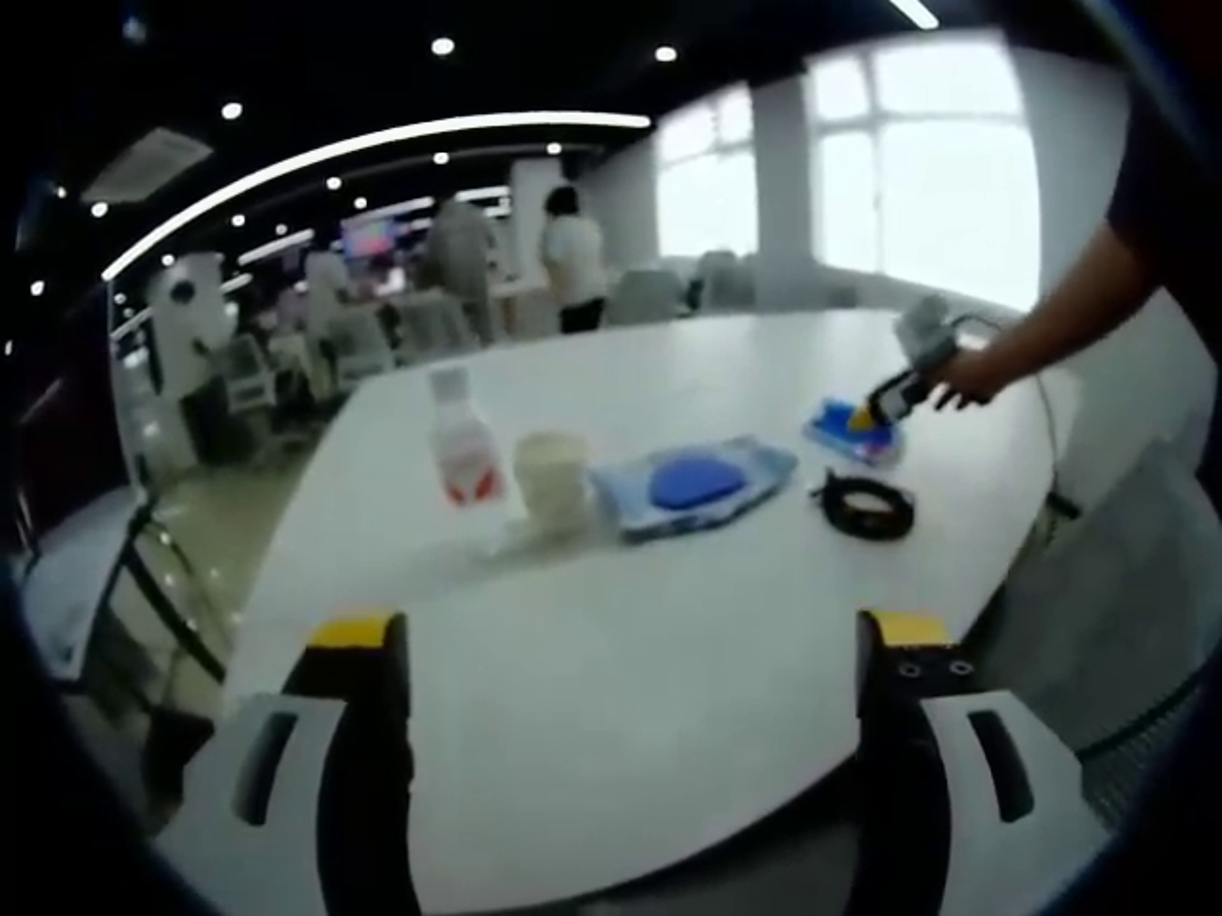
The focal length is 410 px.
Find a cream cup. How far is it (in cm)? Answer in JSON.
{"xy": [550, 474], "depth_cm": 33.8}
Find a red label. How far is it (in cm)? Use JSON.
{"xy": [482, 483], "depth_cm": 31.7}
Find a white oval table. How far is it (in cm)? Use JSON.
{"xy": [631, 649], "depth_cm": 25.9}
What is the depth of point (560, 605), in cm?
29.8
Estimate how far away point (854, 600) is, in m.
0.274
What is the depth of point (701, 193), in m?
3.556
